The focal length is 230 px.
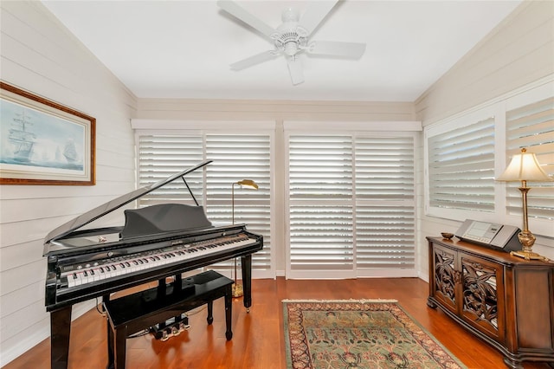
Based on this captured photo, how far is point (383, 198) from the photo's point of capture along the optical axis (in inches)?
133

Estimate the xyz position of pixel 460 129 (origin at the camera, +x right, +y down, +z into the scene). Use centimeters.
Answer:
(217, -65, 273)

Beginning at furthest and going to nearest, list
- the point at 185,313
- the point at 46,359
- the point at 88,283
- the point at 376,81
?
1. the point at 376,81
2. the point at 185,313
3. the point at 46,359
4. the point at 88,283

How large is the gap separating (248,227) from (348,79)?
2425 millimetres

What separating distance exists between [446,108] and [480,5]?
116 cm

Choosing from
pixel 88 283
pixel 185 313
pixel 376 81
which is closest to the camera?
pixel 88 283

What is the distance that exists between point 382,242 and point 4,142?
4.10m

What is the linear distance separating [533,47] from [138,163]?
4.41 meters

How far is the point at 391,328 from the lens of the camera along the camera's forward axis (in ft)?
7.12

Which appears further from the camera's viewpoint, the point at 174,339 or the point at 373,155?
the point at 373,155

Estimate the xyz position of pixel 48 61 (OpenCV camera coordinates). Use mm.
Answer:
(-2049, -1108, 2076)

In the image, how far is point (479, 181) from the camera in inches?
96.9

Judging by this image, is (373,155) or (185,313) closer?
(185,313)

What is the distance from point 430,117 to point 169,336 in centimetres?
396

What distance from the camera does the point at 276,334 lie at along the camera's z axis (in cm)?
209

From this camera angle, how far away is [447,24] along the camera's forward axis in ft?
7.24

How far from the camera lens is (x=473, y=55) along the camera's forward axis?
250 cm

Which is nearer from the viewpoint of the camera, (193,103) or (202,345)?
(202,345)

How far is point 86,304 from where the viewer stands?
2506 mm

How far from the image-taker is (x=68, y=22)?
7.14ft

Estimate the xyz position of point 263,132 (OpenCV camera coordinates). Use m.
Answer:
(-0.19, -0.74, 3.33)

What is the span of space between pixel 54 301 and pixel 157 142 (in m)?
2.42

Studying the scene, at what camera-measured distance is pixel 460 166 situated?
2.72 m
